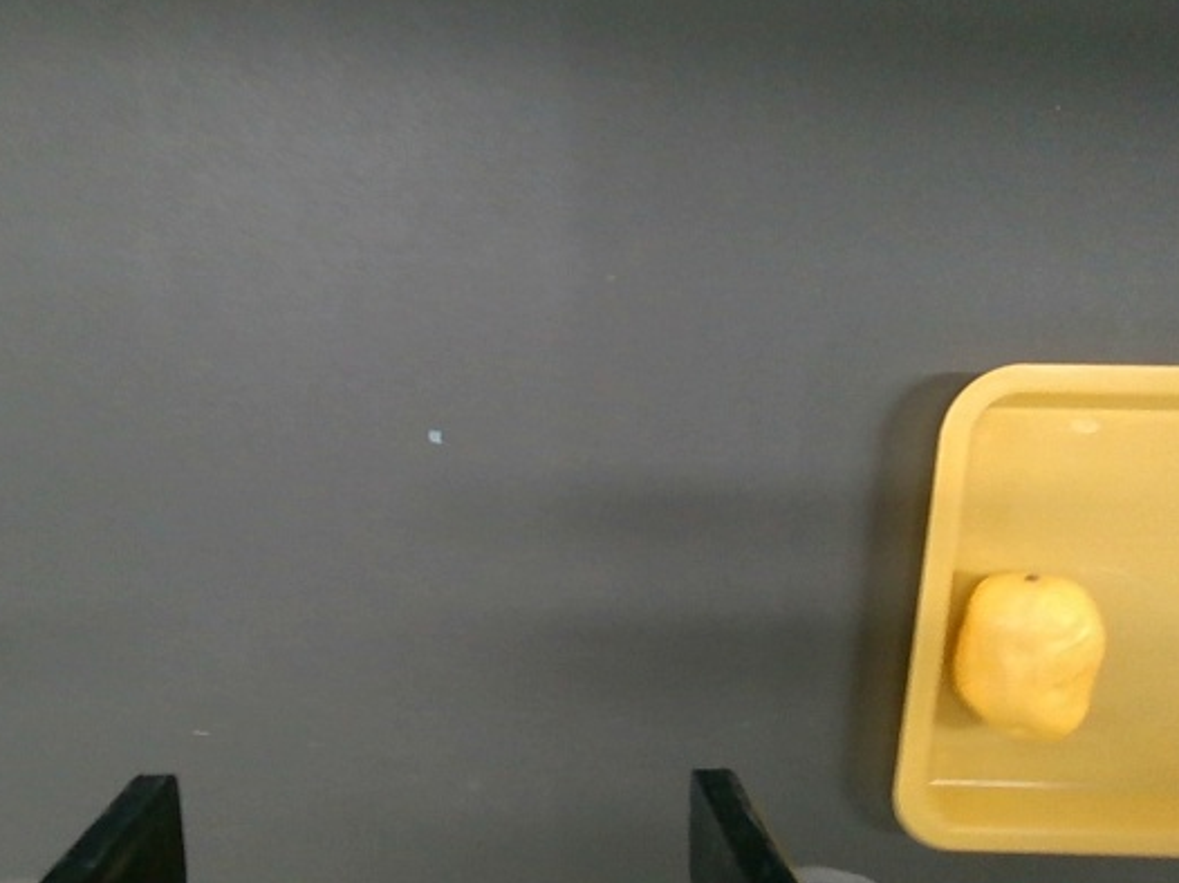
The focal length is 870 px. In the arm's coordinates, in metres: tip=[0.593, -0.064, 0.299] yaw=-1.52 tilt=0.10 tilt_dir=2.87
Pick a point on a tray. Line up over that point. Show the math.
Tray: at (1072, 462)
Spot straight below the gripper: (492, 514)
Error right in the image ≈ 0.299 m
Error up in the image ≈ 0.022 m
Image right, in the arm's axes = (cos(yaw), sin(yaw)) = (cos(-1.52), sin(-1.52)) = (0.051, -0.999)
Image up, in the arm's axes = (-sin(yaw), cos(yaw)) = (0.999, 0.051)
Move = error right × image right + error up × image up = 0.299 × (0.051, -0.999) + 0.022 × (0.999, 0.051) = (0.037, -0.298) m
New position = tip + move = (0.593, -0.064) + (0.037, -0.298) = (0.630, -0.362) m
Distance to move = √(0.037² + (-0.298)²) = 0.300 m
Already lined up (within 0.02 m)? 0.300 ≥ 0.02, so no
